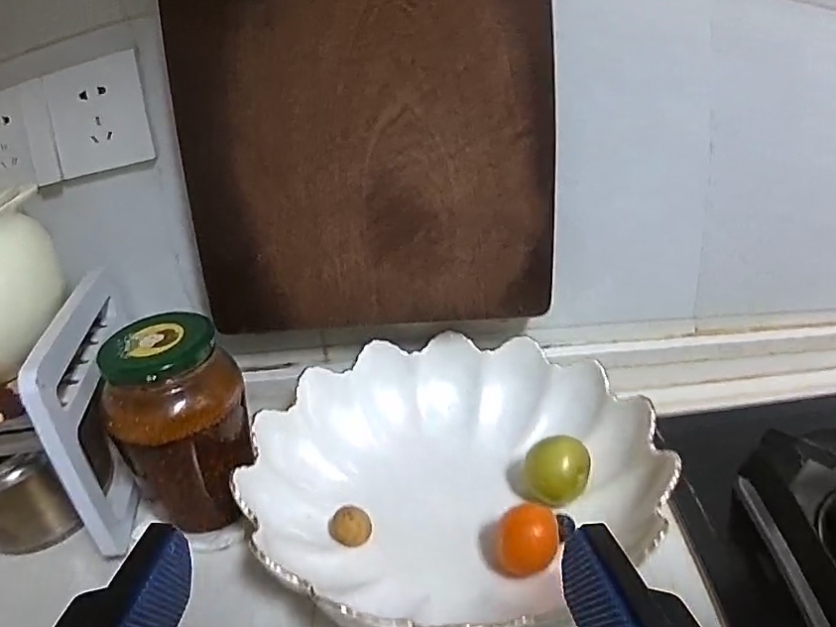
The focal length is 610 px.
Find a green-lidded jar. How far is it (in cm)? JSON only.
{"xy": [176, 393], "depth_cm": 37.4}
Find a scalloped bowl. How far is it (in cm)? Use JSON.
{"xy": [423, 438], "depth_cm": 48.6}
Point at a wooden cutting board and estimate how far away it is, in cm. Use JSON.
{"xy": [358, 13], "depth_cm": 35.5}
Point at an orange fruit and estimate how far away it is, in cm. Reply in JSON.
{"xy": [529, 532], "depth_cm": 34.6}
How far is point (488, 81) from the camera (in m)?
0.377
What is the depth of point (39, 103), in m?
0.399
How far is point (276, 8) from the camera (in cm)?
35.3
